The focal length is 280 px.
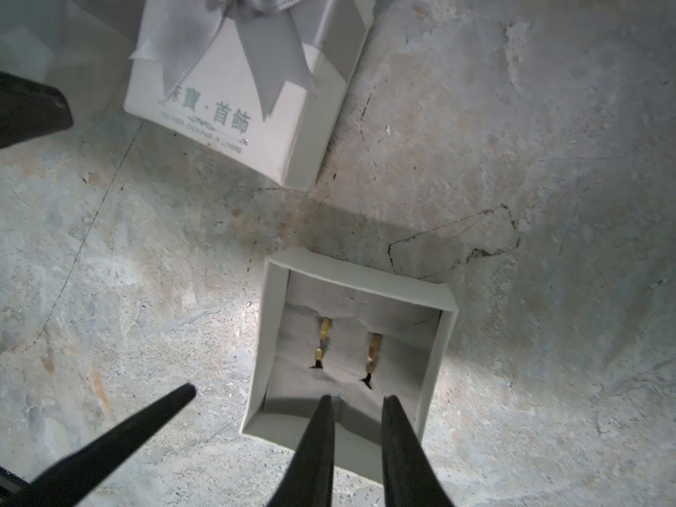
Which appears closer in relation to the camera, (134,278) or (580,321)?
(580,321)

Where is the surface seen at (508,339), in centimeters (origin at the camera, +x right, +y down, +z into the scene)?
(7.7, 3.6, 12.3)

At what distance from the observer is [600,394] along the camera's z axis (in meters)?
0.116

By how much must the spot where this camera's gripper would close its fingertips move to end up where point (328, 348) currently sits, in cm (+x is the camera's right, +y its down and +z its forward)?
(-1.0, -1.0, 3.5)

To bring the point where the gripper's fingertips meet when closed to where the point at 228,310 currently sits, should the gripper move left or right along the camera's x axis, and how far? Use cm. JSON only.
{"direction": "left", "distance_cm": 6.5}

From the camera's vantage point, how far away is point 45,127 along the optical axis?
100mm

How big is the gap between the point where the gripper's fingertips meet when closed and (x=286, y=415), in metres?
0.050

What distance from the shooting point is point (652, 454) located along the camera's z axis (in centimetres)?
11.4

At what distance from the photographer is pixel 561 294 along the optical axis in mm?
116

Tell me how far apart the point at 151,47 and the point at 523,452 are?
220 millimetres

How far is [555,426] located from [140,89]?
0.709 feet

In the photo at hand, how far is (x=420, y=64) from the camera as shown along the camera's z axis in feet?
0.390

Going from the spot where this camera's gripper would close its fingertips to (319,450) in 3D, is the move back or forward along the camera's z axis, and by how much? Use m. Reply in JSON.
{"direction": "back", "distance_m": 0.025}

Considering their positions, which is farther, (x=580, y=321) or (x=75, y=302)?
(x=75, y=302)

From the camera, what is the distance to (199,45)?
10.2 cm

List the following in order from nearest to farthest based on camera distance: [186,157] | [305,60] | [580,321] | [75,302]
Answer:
[305,60] < [580,321] < [186,157] < [75,302]

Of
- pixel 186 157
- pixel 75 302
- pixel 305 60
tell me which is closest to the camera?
pixel 305 60

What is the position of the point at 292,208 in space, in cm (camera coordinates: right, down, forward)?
(-2.2, -2.1, 14.2)

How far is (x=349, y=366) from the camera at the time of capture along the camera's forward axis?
0.423ft

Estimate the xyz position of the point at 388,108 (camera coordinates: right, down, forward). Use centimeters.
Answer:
(2.3, -6.0, 12.4)

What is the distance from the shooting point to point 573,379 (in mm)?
118

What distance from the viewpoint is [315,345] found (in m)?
0.131

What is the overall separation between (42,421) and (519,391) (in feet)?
0.985

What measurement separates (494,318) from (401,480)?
8.5 centimetres

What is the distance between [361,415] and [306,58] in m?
0.133

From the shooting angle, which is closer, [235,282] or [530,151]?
[530,151]

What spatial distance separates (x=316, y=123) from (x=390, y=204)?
0.152 ft
